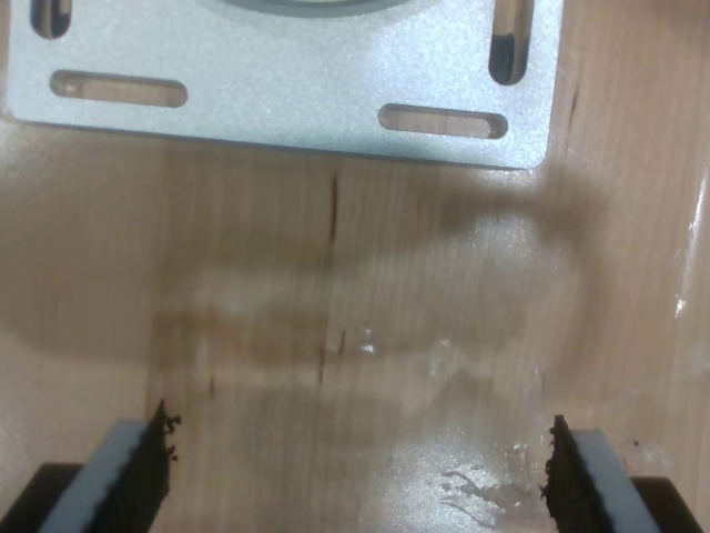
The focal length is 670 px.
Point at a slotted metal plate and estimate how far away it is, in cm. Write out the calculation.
Pixel: (290, 78)
Endpoints: (8, 83), (554, 83)
Apparent size = 554 − 8 = 546 px
True size ≈ 11.8 cm
Distance from the camera = focal length × true size / apparent size = 670 × 11.8 / 546 = 14.5 cm
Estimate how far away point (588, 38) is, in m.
0.157
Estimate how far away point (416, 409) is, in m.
0.170
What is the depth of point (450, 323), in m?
0.167
